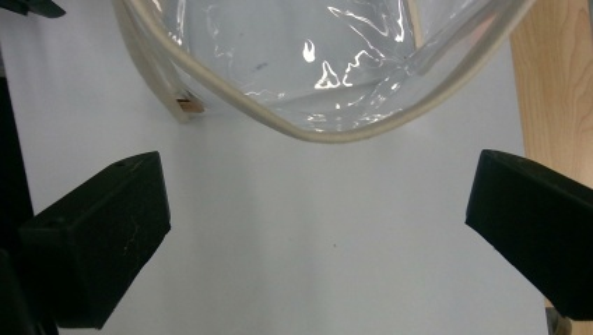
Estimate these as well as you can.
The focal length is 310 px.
The spot at pixel 434,304 sits 30.8 centimetres from the camera.
Measured from the camera, the spot at pixel 551,24 is 31.1 centimetres away.
In this image, the depth of the spot at pixel 76,148 is roughly 29.9 centimetres.
